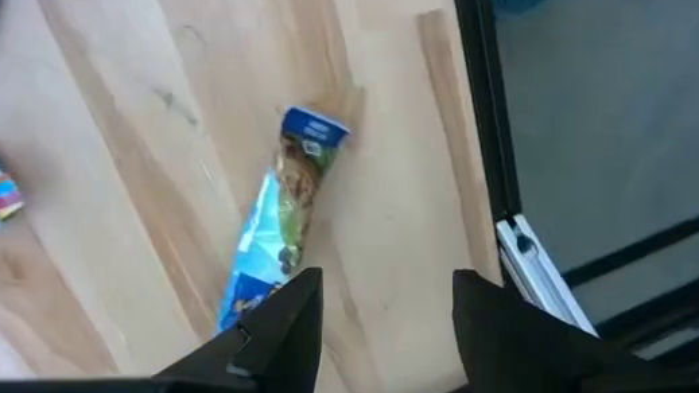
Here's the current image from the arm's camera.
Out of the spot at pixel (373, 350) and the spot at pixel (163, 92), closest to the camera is the spot at pixel (163, 92).
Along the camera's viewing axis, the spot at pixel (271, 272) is 22.0 cm out.
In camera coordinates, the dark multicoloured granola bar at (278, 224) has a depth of 22.2 cm.
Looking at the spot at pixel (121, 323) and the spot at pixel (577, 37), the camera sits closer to the spot at pixel (121, 323).
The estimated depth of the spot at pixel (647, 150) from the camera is 119.2 cm.
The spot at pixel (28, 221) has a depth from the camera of 20.1 cm.
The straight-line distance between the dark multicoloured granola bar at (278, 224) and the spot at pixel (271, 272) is 2.5 cm.
